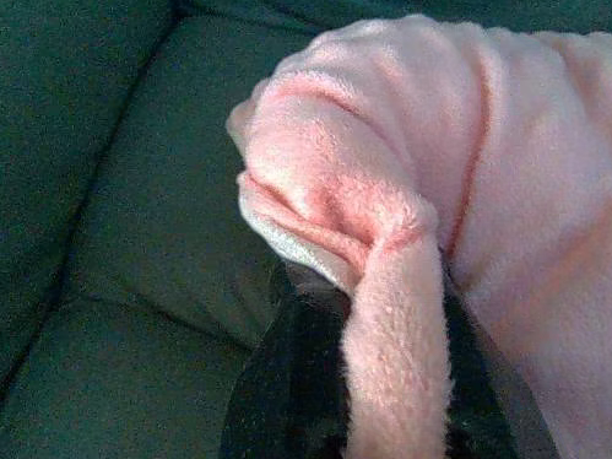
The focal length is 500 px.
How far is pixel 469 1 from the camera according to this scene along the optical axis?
368 millimetres

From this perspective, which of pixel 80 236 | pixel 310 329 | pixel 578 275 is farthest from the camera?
pixel 80 236

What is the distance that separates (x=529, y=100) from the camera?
0.110m

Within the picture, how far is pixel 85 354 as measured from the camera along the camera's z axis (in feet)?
0.819

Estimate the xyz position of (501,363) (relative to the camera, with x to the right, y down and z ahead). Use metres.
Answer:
(0.026, 0.018, 0.064)

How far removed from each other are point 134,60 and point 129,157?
79mm

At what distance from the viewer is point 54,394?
0.237 metres

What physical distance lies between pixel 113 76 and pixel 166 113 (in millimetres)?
41

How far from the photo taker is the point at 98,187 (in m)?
0.314

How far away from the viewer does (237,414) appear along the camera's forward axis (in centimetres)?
6.6

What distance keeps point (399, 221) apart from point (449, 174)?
0.035 metres

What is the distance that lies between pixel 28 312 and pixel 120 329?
0.144ft

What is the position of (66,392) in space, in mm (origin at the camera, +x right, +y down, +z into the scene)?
(-112, 76, 238)

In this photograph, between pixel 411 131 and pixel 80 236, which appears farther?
pixel 80 236

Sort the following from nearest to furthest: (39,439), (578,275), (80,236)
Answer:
(578,275), (39,439), (80,236)

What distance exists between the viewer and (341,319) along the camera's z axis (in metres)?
0.066

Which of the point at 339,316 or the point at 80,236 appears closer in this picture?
the point at 339,316

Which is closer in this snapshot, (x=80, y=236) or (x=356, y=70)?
(x=356, y=70)

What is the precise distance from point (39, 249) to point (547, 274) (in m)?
0.249

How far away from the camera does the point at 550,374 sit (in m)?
0.077

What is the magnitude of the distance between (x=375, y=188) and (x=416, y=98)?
36 mm

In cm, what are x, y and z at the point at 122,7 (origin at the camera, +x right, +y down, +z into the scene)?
(-12.4, -15.0, 34.2)

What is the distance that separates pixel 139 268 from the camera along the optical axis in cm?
27.8
